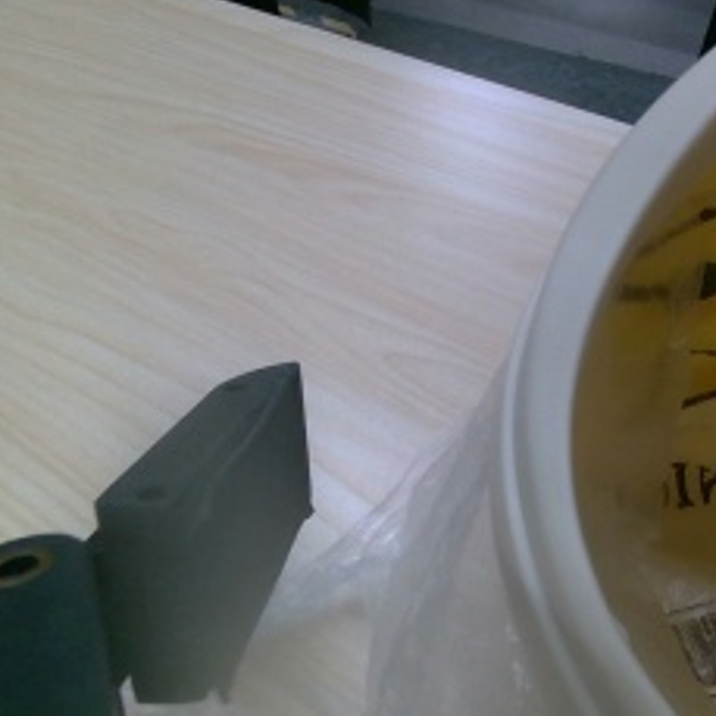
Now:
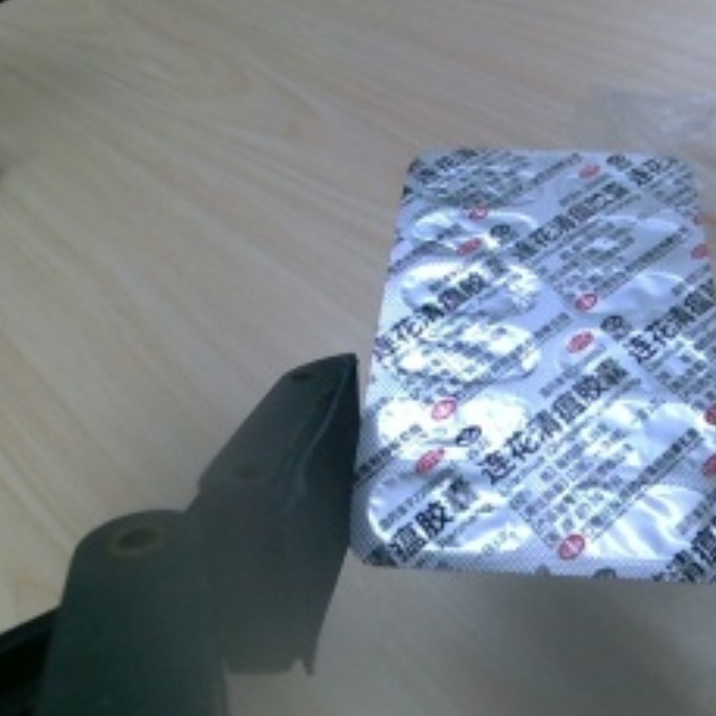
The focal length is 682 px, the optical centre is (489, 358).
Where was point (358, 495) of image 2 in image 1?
moved
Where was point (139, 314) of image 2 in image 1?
out of view
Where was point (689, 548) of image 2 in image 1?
moved
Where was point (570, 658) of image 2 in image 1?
out of view
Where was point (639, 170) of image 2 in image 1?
moved
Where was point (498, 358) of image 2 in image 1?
out of view
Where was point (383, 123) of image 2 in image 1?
out of view
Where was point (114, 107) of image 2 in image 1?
out of view
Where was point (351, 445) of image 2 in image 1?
on the gripper
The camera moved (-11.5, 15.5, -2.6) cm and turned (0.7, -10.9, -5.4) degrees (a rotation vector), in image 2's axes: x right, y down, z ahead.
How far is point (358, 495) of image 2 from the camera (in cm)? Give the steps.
Match in image 1: it moved, so can't triangulate
Depth by eye ≈ 8.9 cm
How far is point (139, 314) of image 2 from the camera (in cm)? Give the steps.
Match in image 1: out of view, so can't triangulate
Depth by eye ≈ 24.0 cm
